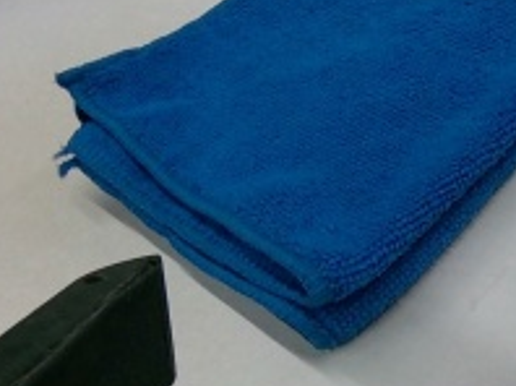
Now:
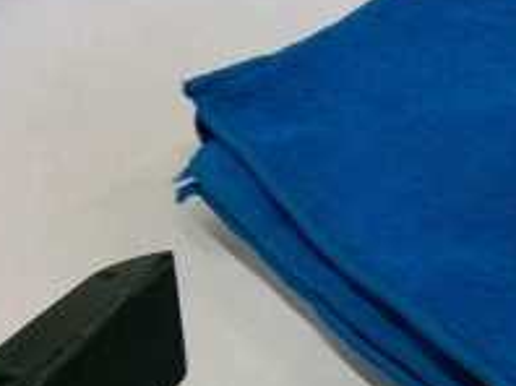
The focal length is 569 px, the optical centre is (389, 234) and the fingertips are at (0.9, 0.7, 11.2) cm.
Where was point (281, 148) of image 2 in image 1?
[144, 118]
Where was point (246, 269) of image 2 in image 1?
[125, 227]
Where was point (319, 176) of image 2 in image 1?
[177, 138]
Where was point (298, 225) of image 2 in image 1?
[155, 176]
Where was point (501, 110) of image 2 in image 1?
[333, 64]
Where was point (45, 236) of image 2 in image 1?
out of view
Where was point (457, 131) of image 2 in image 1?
[295, 86]
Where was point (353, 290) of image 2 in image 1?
[197, 219]
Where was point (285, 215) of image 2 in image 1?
[145, 170]
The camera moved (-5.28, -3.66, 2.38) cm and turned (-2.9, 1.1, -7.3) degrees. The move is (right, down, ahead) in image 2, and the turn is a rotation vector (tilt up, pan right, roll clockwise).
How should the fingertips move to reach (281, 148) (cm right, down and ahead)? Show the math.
Match in image 1: (144, 118)
Lens distortion: small
Corrected for the turn = (144, 118) rotated by (2.9, -1.1, 7.3) degrees = (147, 55)
Disparity in x = 147 - 281 = -134 px
Pixels from centre = 147 - 389 = -242 px
Depth = (focal length · move right - pixels from centre · move ahead) / disparity = (569 · (-5.28) - (-242) · 2.38) / (-134) = (-3004.32 - (-575.96)) / (-134) = -2428.36 / (-134) = 18.1 cm
Right of the camera = (x - centre x) · depth / focal length = (281 - 389) · 18.1 / 569 = -3.4 cm
Down from the camera = (y - centre y) · depth / focal length = (148 - 234) · 18.1 / 569 = -2.7 cm
From the fingertips = (right, down, depth) - fingertips = (-3.4, -2.7, 18.1) - (0.9, 0.7, 11.2) = (-4.3, -3.4, 6.9) cm
Between the fingers? no
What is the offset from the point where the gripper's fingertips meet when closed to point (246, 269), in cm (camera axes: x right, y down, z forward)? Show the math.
Match in image 1: (125, 227)
Lens distortion: small
Corrected for the turn = (125, 227) rotated by (2.9, -1.1, 7.3) degrees = (116, 163)
Disparity in x = 116 - 246 = -130 px
Pixels from centre = 116 - 389 = -273 px
Depth = (focal length · move right - pixels from centre · move ahead) / disparity = (569 · (-5.28) - (-273) · 2.38) / (-130) = (-3004.32 - (-649.74)) / (-130) = -2354.58 / (-130) = 18.1 cm
Right of the camera = (x - centre x) · depth / focal length = (246 - 389) · 18.1 / 569 = -4.5 cm
Down from the camera = (y - centre y) · depth / focal length = (269 - 234) · 18.1 / 569 = 1.1 cm
From the fingertips = (right, down, depth) - fingertips = (-4.5, 1.1, 18.1) - (0.9, 0.7, 11.2) = (-5.4, 0.4, 6.9) cm
Between the fingers? no
